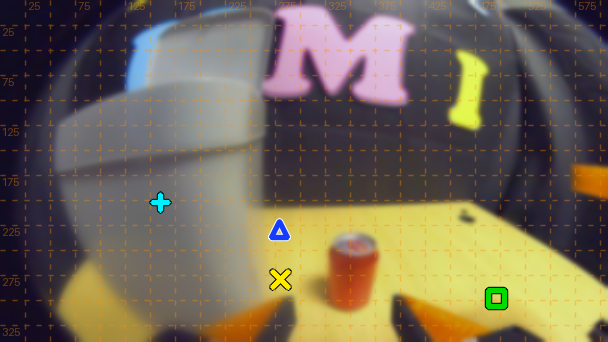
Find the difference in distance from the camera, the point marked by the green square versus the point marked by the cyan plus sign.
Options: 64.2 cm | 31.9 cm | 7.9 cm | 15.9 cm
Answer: 7.9 cm
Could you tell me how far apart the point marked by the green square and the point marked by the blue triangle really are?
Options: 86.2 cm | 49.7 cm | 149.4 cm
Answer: 49.7 cm
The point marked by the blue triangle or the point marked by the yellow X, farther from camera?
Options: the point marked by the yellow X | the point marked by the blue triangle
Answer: the point marked by the blue triangle
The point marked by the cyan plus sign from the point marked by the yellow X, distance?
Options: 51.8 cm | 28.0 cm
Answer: 28.0 cm
